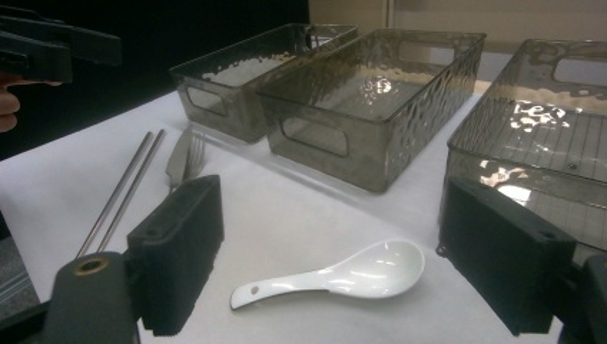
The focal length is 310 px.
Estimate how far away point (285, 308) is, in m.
0.213
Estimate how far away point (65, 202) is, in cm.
34.4
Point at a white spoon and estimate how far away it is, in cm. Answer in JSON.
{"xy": [375, 275], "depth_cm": 22.5}
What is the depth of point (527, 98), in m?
0.388
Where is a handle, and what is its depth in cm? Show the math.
Location: (258, 290)
Endpoints: (230, 298), (321, 278)
Apparent span = sqrt((321 - 230)**2 + (298 - 278)**2) = 93 px
True span ~ 6.6 cm
Depth = focal length * true span / apparent span = 310 * 6.6 / 93 = 22.0 cm
